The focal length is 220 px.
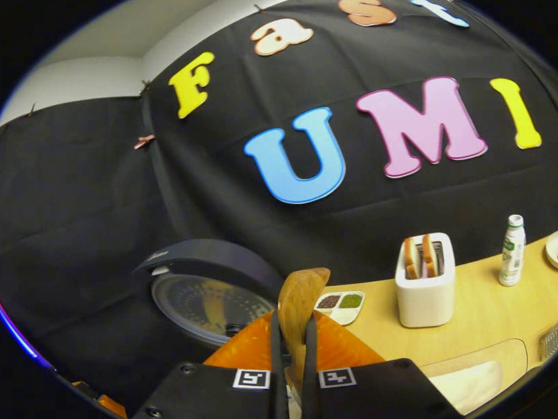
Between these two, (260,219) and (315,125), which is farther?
(260,219)

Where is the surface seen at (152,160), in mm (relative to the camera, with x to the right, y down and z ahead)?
(-590, -262, 857)

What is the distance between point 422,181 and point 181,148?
3.062 ft

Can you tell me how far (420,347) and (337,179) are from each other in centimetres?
57.3

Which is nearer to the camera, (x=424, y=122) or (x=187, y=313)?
(x=187, y=313)

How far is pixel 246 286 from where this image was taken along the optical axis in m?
0.195

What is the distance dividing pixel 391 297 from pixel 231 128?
2.758 feet

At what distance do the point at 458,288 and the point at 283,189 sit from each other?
65.4cm

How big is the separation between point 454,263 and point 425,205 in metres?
0.289

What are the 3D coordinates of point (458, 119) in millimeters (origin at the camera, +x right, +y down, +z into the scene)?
(536, -321, 427)

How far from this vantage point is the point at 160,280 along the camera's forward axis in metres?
0.224

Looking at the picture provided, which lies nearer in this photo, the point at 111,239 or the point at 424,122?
the point at 424,122

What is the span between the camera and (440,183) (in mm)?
515

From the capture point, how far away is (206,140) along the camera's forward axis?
0.805 m

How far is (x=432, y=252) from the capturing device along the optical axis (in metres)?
0.350

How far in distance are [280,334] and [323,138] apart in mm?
630

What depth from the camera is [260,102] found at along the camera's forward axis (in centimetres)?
67.3

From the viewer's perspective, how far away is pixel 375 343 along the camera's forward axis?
367 millimetres

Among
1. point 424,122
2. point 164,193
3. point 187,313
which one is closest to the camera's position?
point 187,313

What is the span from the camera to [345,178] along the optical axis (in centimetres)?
63.7

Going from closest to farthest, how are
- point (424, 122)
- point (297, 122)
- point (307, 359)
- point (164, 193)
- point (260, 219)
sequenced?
point (307, 359) → point (424, 122) → point (297, 122) → point (260, 219) → point (164, 193)

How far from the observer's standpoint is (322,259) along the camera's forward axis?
73.7 centimetres

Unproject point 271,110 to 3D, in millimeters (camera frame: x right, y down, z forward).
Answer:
(-30, -385, 666)
